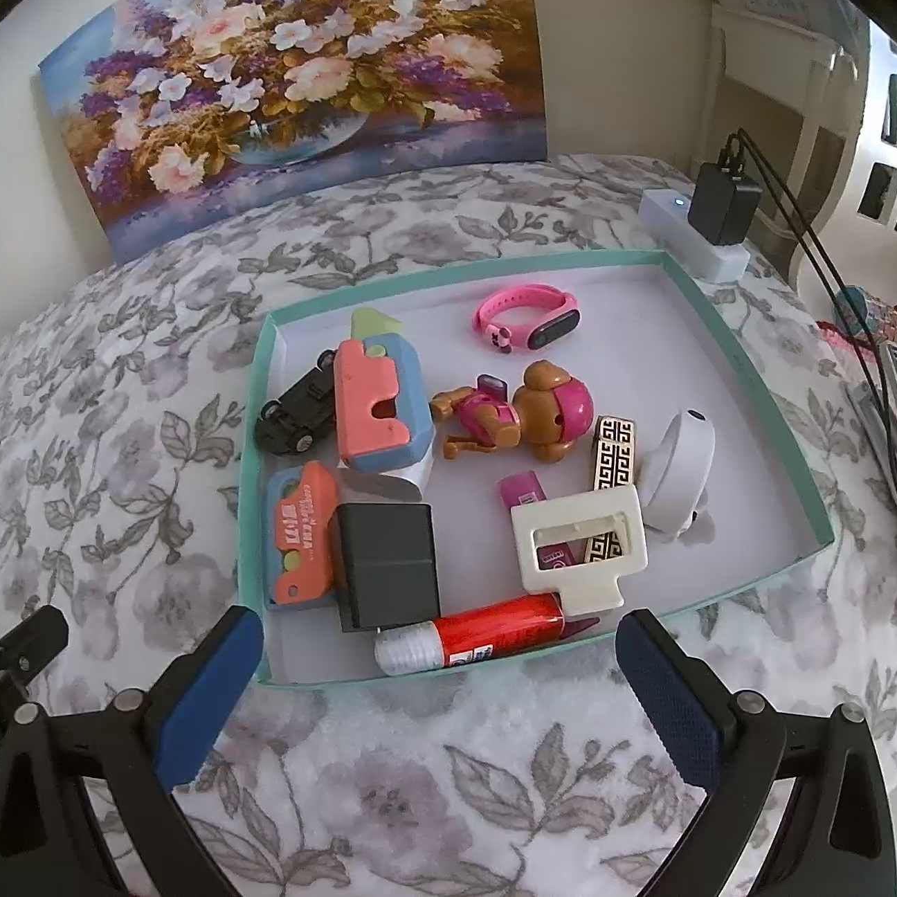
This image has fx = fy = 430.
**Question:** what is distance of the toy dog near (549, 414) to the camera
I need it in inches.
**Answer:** Looks like 7.4 inches.

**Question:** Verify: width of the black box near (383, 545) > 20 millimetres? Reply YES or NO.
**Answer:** YES

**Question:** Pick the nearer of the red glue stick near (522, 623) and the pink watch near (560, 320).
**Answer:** The red glue stick, it seems.

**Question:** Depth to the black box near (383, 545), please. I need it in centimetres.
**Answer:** I'd say 16.9 centimetres.

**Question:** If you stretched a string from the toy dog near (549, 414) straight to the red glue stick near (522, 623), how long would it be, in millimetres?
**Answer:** Straight line: 94 millimetres.

